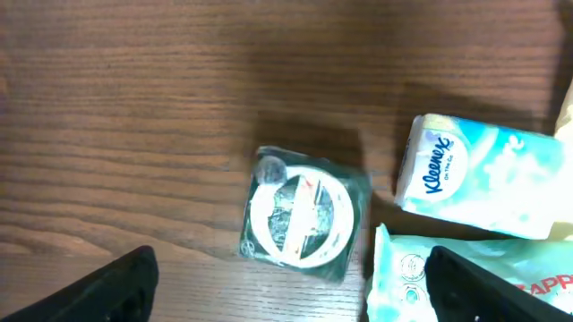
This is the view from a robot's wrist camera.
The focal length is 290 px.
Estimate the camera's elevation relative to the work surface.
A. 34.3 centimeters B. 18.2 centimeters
B

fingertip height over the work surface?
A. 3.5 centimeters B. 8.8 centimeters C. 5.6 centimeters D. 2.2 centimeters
B

